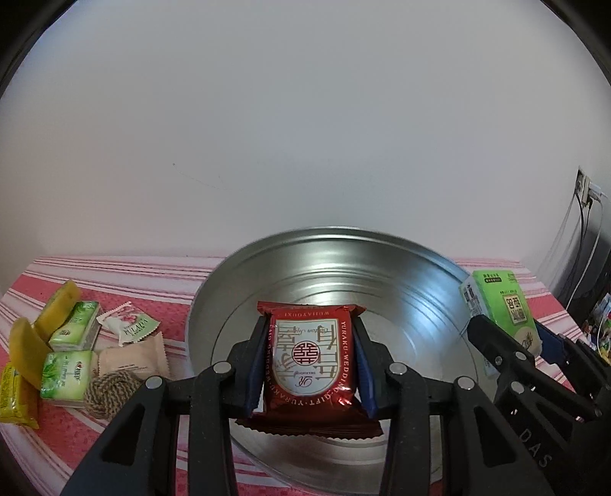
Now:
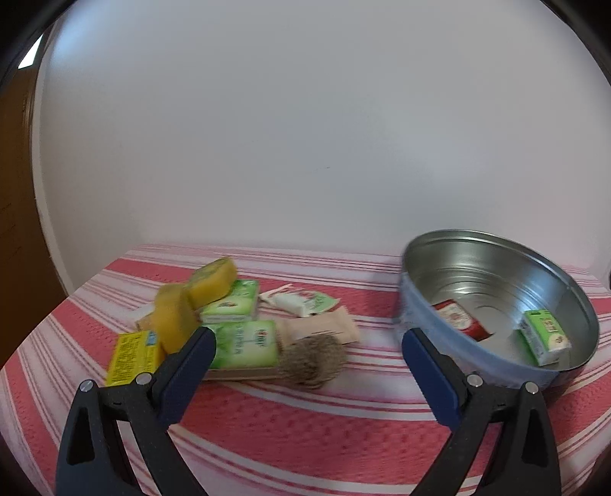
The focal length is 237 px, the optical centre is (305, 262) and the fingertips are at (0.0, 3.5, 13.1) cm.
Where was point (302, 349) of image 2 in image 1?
[92, 390]
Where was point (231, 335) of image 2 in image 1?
[60, 367]
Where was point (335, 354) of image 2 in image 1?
[121, 396]
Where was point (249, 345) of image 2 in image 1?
[69, 378]
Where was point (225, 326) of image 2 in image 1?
[58, 356]
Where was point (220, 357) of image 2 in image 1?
[53, 388]
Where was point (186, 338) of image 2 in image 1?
[32, 369]
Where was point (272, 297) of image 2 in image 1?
[105, 320]
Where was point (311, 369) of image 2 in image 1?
[99, 411]
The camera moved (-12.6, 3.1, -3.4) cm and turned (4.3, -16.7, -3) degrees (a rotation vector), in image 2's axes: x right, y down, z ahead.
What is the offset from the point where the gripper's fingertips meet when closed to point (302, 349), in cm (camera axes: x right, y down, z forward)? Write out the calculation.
Match in image 1: (92, 390)
Lens distortion: too large to triangulate
Depth by eye ≈ 17.7 cm
Right of the camera ≈ -0.2 cm
Down from the camera ≈ 6.8 cm
From the fingertips = (right, down, depth) - fingertips = (-0.2, 6.8, 17.7) - (0.0, 3.5, 13.1) = (-0.2, 3.3, 4.6) cm
If I closed now, would that point be between the fingertips? no
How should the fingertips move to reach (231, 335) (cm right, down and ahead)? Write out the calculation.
Match in image 1: (60, 367)
Lens distortion: too large to triangulate
Depth by eye ≈ 19.6 cm
Right of the camera ≈ -6.6 cm
Down from the camera ≈ 6.5 cm
From the fingertips = (right, down, depth) - fingertips = (-6.6, 6.5, 19.6) - (0.0, 3.5, 13.1) = (-6.6, 3.0, 6.5) cm
If I closed now, would that point be between the fingertips? no
